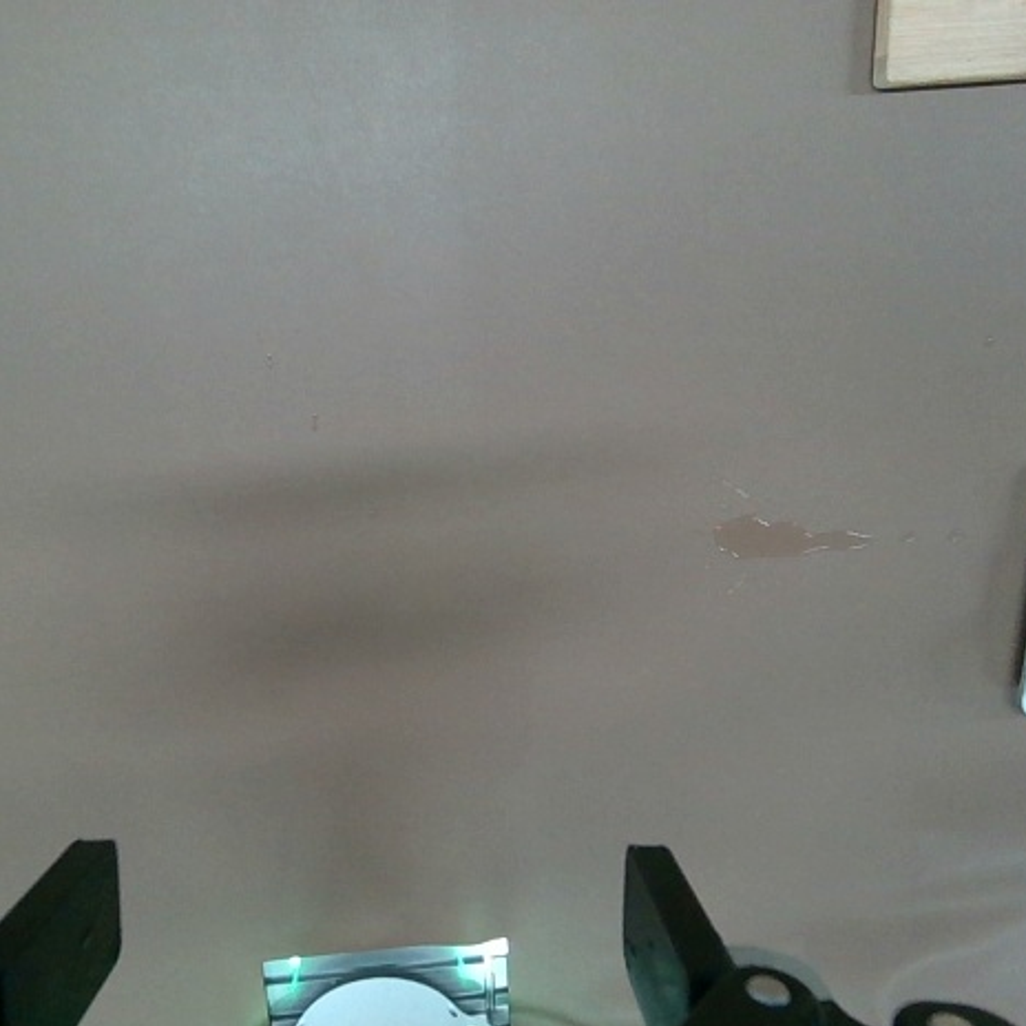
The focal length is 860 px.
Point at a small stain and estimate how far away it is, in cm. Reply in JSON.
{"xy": [748, 536], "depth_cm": 59.2}
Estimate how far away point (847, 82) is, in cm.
50.7
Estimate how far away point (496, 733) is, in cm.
62.6
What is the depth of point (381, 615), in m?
0.59
